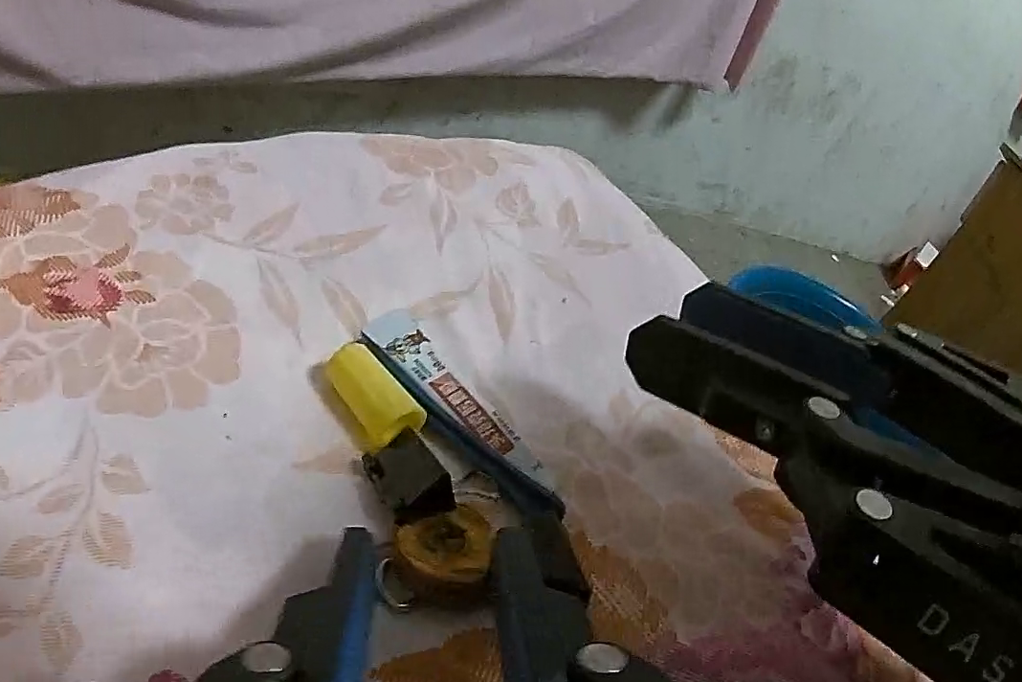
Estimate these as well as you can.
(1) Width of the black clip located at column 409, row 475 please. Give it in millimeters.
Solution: 17mm
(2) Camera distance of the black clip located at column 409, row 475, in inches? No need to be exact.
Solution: 5in
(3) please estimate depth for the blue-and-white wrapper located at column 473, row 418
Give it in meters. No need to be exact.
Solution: 0.17m
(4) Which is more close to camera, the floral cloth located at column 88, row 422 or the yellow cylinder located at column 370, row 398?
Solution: The floral cloth
